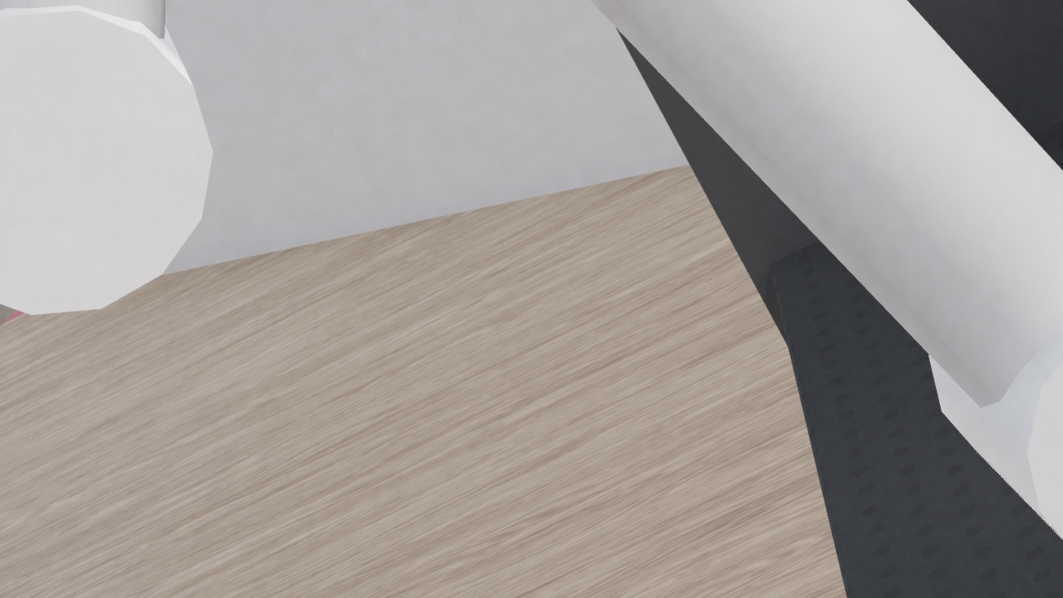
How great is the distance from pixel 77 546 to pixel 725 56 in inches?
146.20

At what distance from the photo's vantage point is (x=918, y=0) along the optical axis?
5.318ft

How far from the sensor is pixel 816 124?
34.48 inches

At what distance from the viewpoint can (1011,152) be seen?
0.895 metres

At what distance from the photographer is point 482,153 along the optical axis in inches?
189.41

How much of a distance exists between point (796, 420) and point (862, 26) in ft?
9.546

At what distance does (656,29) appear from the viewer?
870mm

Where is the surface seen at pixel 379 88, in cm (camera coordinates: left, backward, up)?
(21.1, -484.5, 29.2)

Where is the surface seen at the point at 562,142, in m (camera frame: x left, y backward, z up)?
(-0.042, -4.718, 0.211)

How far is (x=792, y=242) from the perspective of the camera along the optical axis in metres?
1.664

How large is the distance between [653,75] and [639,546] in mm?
2091

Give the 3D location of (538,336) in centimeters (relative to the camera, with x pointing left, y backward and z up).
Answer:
(-0.9, -435.0, -4.7)

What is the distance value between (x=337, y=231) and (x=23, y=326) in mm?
658

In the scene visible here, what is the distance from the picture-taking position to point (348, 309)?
4784mm

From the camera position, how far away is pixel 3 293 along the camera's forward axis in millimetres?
865

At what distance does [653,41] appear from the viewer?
0.874m

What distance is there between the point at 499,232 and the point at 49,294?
388.9 centimetres

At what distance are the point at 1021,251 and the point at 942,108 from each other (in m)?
0.043
